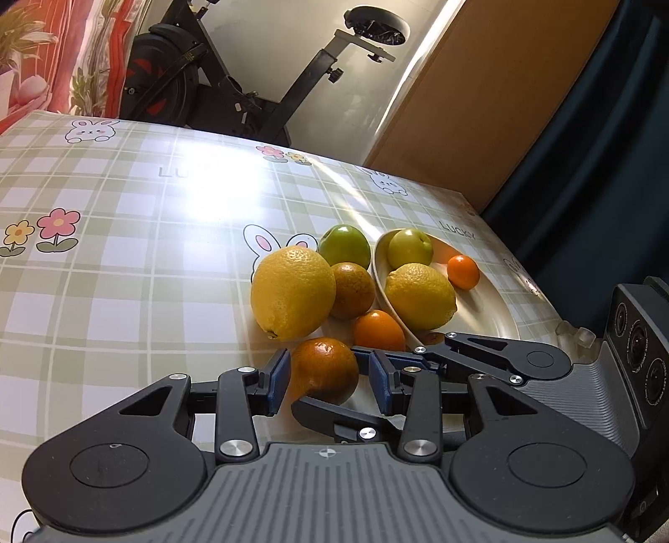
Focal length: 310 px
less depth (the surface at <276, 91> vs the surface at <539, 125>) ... The surface at <539, 125>.
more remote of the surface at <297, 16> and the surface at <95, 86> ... The surface at <297, 16>.
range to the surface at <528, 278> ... 50.4 cm.
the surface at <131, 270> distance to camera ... 18.8 cm.
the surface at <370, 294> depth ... 23.0 cm.
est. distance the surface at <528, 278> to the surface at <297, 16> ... 120.0 cm.
